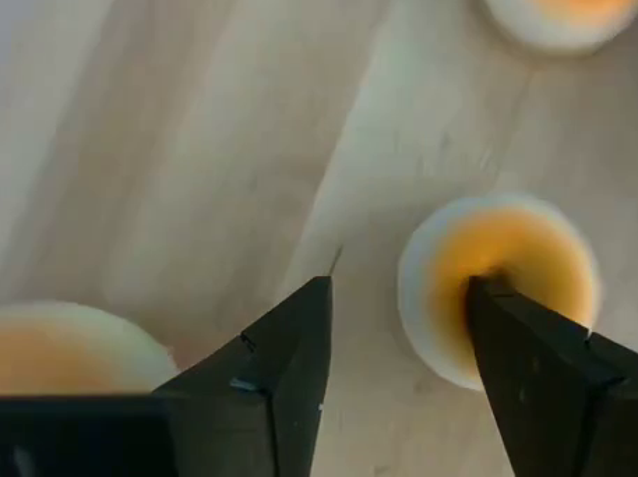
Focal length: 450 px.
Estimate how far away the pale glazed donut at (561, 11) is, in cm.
12.3
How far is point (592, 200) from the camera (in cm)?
12.8
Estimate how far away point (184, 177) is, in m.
0.12
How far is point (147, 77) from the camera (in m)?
0.13
